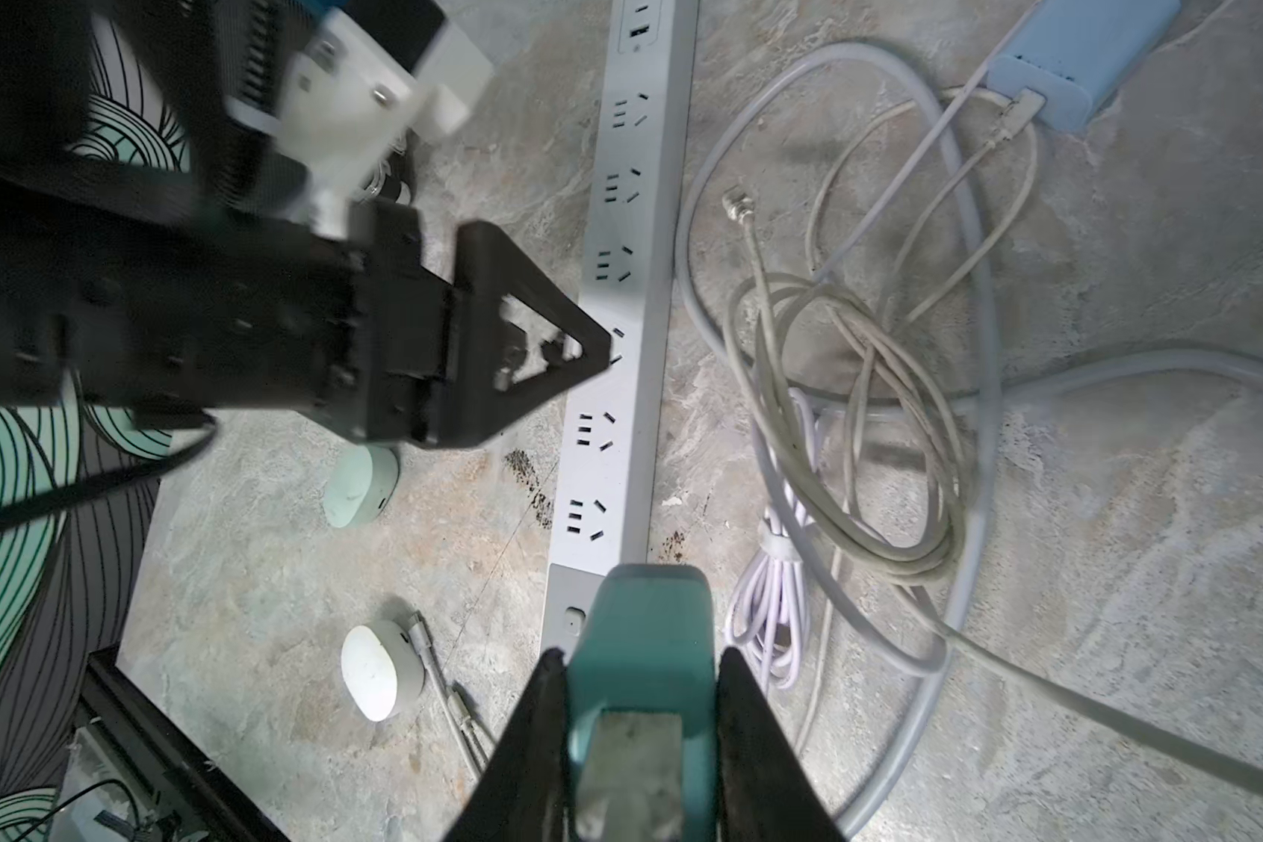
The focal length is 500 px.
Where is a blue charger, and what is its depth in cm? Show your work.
Position in the image: (1106, 15)
Edges: (1040, 4), (1125, 76)
Span in pixels = √((1125 − 1040)² + (76 − 4)²) = 111 px
Real span ≈ 4.4 cm
Distance = focal length × real span ÷ span in pixels = 500 × 4.4 ÷ 111 = 19.8 cm
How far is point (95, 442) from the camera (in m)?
0.52
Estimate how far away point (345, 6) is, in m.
0.16
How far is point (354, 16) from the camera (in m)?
0.16
